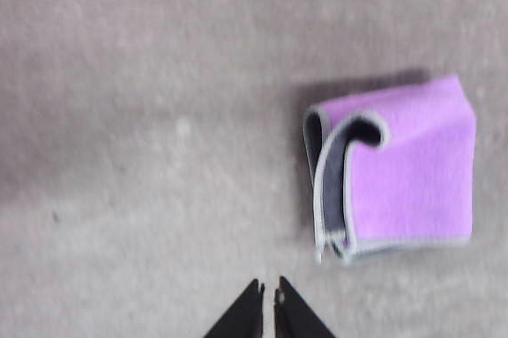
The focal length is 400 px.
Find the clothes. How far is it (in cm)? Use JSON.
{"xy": [397, 170], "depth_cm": 28.8}
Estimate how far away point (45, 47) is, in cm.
21.4
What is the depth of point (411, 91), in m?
0.281
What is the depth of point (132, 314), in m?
0.234
